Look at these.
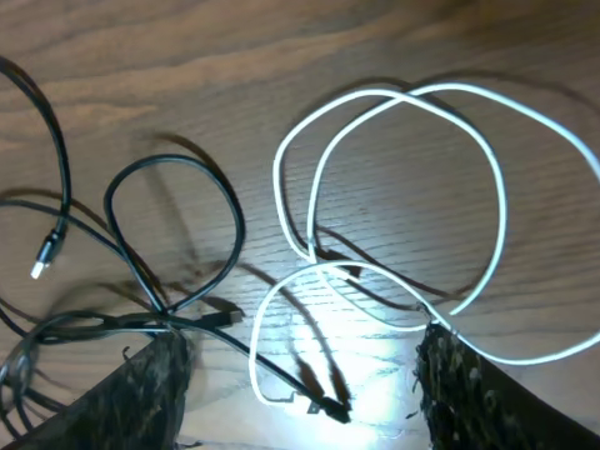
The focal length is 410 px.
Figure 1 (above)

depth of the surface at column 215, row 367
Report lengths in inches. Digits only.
10.9
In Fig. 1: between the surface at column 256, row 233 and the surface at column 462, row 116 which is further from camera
surface at column 256, row 233
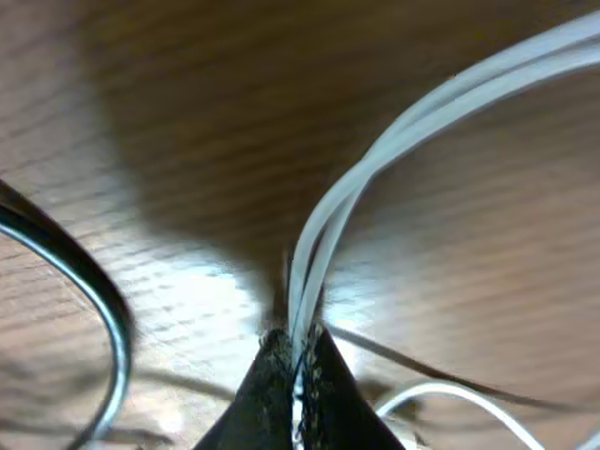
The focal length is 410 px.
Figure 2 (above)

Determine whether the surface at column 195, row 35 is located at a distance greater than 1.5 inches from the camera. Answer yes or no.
Yes
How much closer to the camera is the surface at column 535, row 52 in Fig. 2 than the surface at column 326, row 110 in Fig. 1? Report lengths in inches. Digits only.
5.8
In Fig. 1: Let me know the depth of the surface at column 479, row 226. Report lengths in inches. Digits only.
8.5
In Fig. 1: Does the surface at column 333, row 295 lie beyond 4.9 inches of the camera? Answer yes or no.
Yes
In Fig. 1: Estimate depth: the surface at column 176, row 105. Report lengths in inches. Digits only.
9.2
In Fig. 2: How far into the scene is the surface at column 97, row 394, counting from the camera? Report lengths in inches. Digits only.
4.5
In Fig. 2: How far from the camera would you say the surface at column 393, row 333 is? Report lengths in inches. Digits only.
4.1
